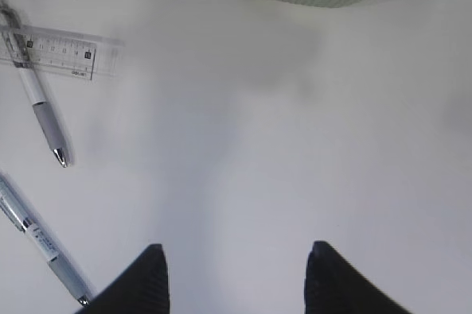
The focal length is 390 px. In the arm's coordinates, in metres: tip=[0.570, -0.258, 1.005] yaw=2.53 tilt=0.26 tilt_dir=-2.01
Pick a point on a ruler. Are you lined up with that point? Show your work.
Ruler: at (80, 56)
Going straight down, the gripper lands at: (241, 160)
Gap right in the image ≈ -0.125 m
Gap up in the image ≈ 0.083 m
Image right, in the arm's axes = (cos(yaw), sin(yaw)) = (cos(2.53), sin(2.53)) = (-0.819, 0.574)
Image up, in the arm's axes = (-sin(yaw), cos(yaw)) = (-0.574, -0.819)
Move = gap right × image right + gap up × image up = -0.125 × (-0.819, 0.574) + 0.083 × (-0.574, -0.819) = (0.055, -0.140) m
Goal = tip + move = (0.570, -0.258) + (0.055, -0.140) = (0.625, -0.398) m
Distance to move = √(0.055² + (-0.140)²) = 0.150 m
Lined up (within 0.02 m)? 0.150 ≥ 0.02, so no
